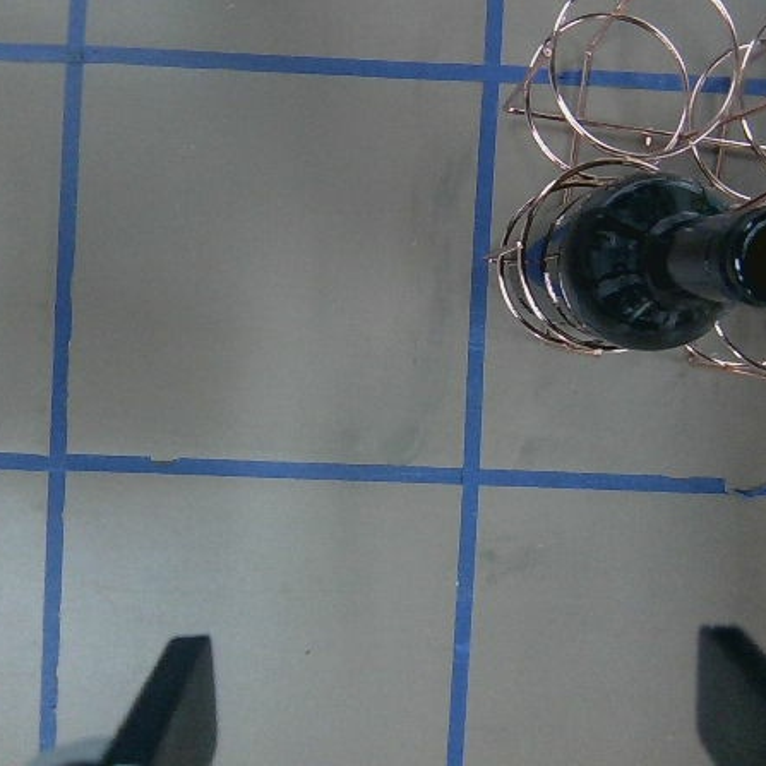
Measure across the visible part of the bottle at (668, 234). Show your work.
Real span ≈ 6.6 cm
Opposite edges: (645, 173), (707, 331)
Span in the image = √((707 - 645)² + (331 - 173)²) = 170 px
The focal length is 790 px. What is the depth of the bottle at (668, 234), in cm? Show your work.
Depth = focal length · real span / span in the image = 790 · 6.6 / 170 = 30.7 cm
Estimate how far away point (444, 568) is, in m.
0.472
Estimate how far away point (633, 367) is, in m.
0.471
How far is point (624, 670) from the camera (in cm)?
47.8
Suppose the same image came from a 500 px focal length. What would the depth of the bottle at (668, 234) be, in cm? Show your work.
Depth = focal length · real span / span in the image = 500 · 6.6 / 170 = 19.4 cm
